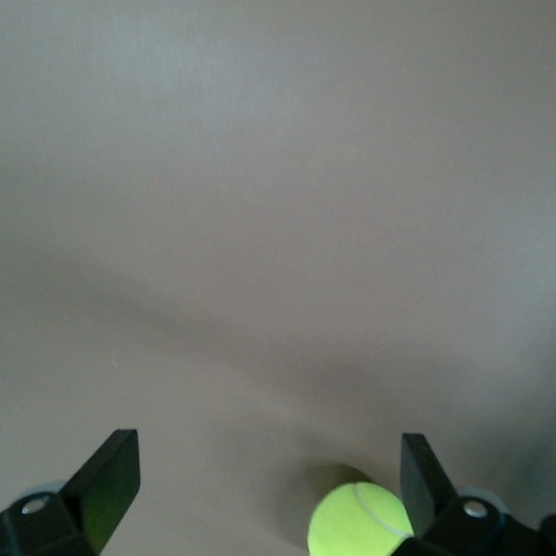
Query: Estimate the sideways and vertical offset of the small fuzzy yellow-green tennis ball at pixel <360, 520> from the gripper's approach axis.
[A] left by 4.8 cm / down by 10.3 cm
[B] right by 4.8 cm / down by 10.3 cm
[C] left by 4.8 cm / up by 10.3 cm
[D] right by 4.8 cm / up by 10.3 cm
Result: [B]
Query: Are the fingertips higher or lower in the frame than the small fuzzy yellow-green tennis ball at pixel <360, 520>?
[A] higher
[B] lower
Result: [A]
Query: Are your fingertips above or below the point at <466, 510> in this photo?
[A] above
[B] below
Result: [A]
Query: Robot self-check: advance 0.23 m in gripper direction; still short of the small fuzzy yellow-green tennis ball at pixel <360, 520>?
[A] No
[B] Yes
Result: [A]
